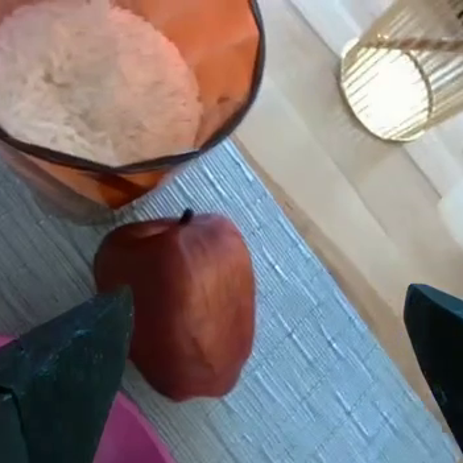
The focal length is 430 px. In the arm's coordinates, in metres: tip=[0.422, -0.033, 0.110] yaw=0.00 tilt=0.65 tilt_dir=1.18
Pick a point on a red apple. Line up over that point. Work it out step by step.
Red apple: pixel (178, 257)
Where the gripper would land: (225, 317)
Error right in the picture ≈ -0.019 m
Error up in the picture ≈ 0.020 m
Picture right, in the arm's axes = (cos(yaw), sin(yaw)) = (cos(0.00), sin(0.00)) = (1.000, 0.000)
Picture up, in the arm's axes = (-sin(yaw), cos(yaw)) = (0.000, 1.000)
Move = error right × picture right + error up × picture up = -0.019 × (1.000, 0.000) + 0.020 × (0.000, 1.000) = (-0.019, 0.020) m
Target = tip + move = (0.422, -0.033) + (-0.019, 0.020) = (0.403, -0.013) m
Length of the move = √((-0.019)² + 0.020²) = 0.028 m
Lined up already (within 0.02 m)? 0.028 ≥ 0.02, so no
